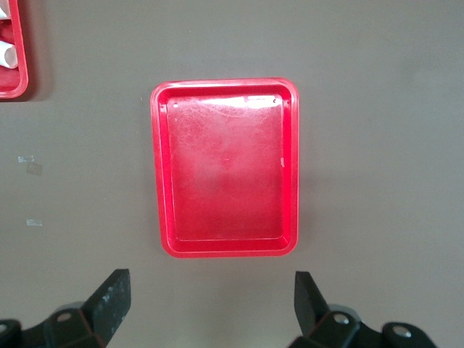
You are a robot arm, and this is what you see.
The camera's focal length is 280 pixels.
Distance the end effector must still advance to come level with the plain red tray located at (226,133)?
To be level with the plain red tray located at (226,133), the gripper must still advance 38.7 centimetres.

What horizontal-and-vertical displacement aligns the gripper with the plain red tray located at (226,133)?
Centering the claw on the plain red tray located at (226,133) means moving it 0.1 centimetres right and 9.5 centimetres up.

